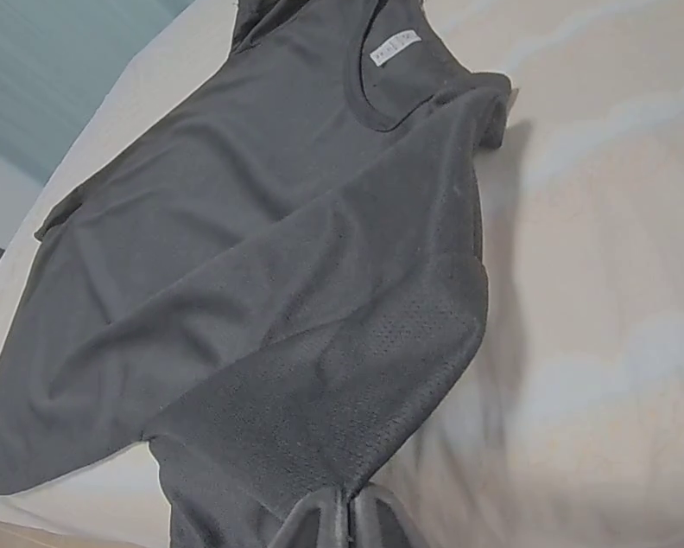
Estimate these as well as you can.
Which one is farther, camera-wise: the spot at pixel column 138, row 346 or the spot at pixel column 487, row 98?
the spot at pixel column 138, row 346
Estimate depth: the spot at pixel column 560, row 342.
~12.1 centimetres
Which is farther away in this picture, the spot at pixel column 206, row 219 or the spot at pixel column 157, row 101?
the spot at pixel column 157, row 101
Between the spot at pixel column 206, row 219 and the spot at pixel column 157, row 101, how far is it?
~46.9 centimetres
Can you tell how far the spot at pixel column 267, row 84 is from the camera?
~35.9 centimetres
